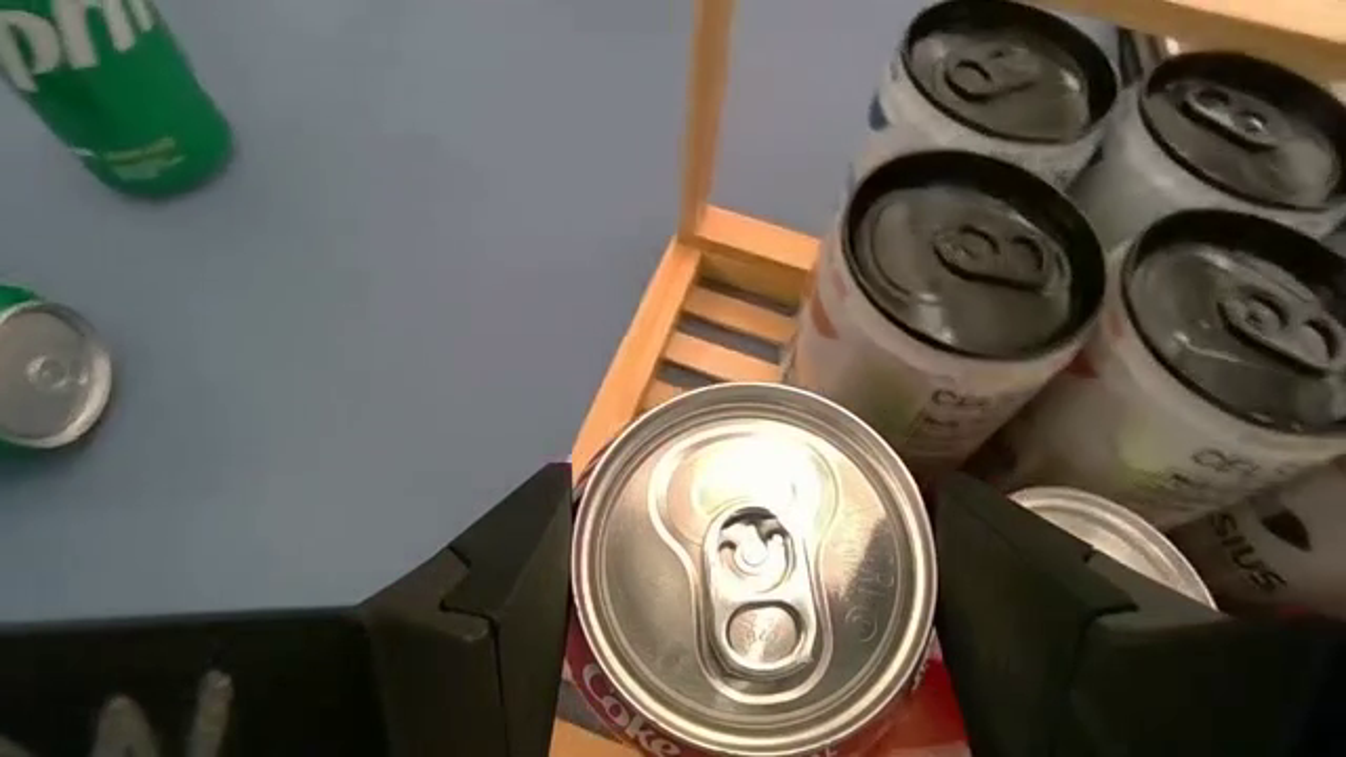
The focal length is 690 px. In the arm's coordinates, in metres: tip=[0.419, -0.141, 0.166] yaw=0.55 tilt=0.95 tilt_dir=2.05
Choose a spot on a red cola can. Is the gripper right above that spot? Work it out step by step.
Red cola can: at (751, 558)
Going straight down, the gripper lands at: (743, 499)
Offset right in the image ≈ 0.000 m
Offset up in the image ≈ -0.012 m
Image right, in the arm's axes = (cos(yaw), sin(yaw)) = (cos(0.55), sin(0.55)) = (0.853, 0.523)
Image up, in the arm's axes = (-sin(yaw), cos(yaw)) = (-0.523, 0.853)
Move = offset right × image right + offset up × image up = 0.000 × (0.853, 0.523) + (-0.012) × (-0.523, 0.853) = (0.006, -0.010) m
Goal = tip + move = (0.419, -0.141) + (0.006, -0.010) = (0.425, -0.151) m
Distance to move = √(0.006² + (-0.010)²) = 0.012 m
Lined up (within 0.02 m)? 0.012 < 0.02, so yes
